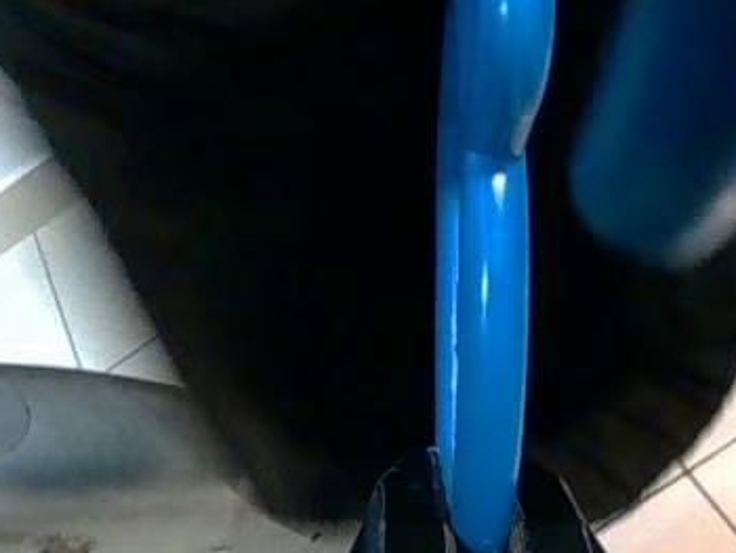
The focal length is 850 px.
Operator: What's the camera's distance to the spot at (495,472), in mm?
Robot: 80mm, roughly.
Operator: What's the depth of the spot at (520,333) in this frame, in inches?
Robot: It's about 3.2in away.
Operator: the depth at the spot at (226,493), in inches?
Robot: About 14.5in.
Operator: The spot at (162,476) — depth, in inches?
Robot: Around 13.8in.
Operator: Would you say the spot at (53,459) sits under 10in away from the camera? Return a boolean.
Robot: false
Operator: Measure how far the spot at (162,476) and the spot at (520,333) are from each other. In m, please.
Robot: Approximately 0.298m.
